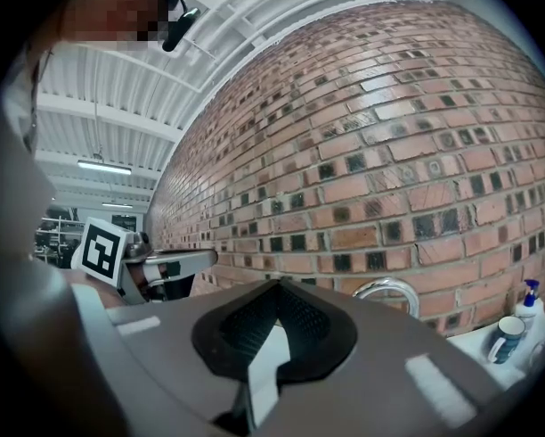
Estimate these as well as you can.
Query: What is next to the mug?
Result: A bottle with a blue pump
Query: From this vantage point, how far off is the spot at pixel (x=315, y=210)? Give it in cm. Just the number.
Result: 35.0
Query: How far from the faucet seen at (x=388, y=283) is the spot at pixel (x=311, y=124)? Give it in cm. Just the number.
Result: 45.8
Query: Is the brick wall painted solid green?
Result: No, the wall is bare reddish brick with some dark bricks.
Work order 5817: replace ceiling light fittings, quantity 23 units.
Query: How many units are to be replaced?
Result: 23 units
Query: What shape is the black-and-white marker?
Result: The marker is square.
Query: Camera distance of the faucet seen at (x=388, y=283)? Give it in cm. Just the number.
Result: 17.0
